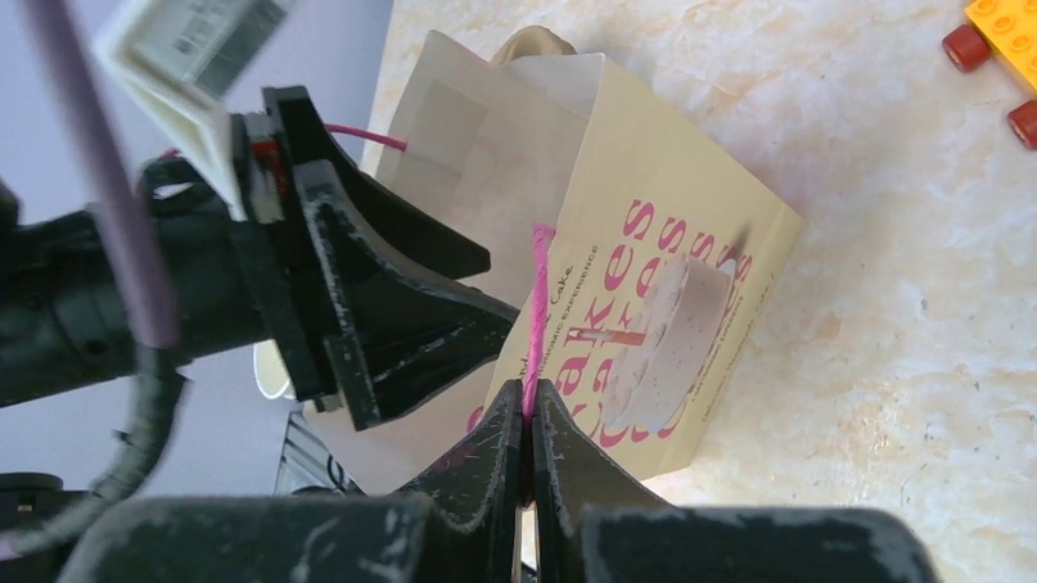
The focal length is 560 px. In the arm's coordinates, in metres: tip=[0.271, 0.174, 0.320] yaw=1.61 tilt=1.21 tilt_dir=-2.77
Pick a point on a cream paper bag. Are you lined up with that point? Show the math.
Cream paper bag: pixel (611, 186)
Going straight down, the gripper lands at: (828, 416)
Gap right in the picture: about -0.015 m
Gap up in the picture: about 0.086 m
Picture right, in the arm's axes = (cos(yaw), sin(yaw)) = (cos(1.61), sin(1.61)) = (-0.039, 0.999)
Picture up, in the arm's axes = (-sin(yaw), cos(yaw)) = (-0.999, -0.039)
Move = gap right * picture right + gap up * picture up = -0.015 * (-0.039, 0.999) + 0.086 * (-0.999, -0.039) = (-0.085, -0.018) m
Target = tip + move = (0.271, 0.174) + (-0.085, -0.018) = (0.186, 0.156) m
Distance to move = sqrt((-0.085)^2 + (-0.018)^2) = 0.087 m
Lined up (within 0.02 m)? 0.087 >= 0.02, so no
